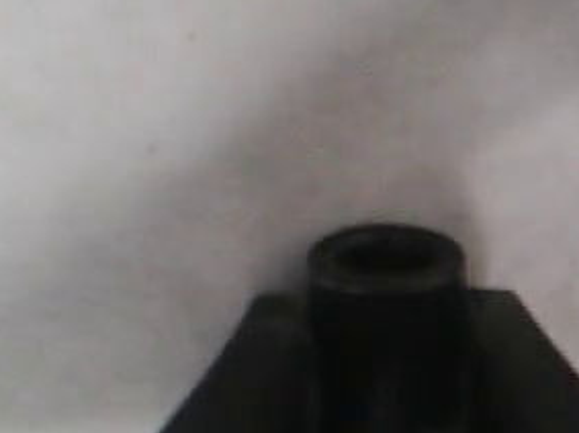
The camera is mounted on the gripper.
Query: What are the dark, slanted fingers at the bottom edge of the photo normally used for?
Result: They are normally used for grasping and holding objects.
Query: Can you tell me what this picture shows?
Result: A blurry close-up shows a black cylinder with a hollow round top between two dark gripper fingers, against a pale, softly shadowed surface.
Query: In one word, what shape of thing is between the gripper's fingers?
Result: Cylinder
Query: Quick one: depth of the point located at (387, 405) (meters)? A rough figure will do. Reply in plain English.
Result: I'd say 0.11 m.
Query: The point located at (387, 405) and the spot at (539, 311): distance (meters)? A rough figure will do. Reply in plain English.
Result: Roughly 0.04 m in a straight line.
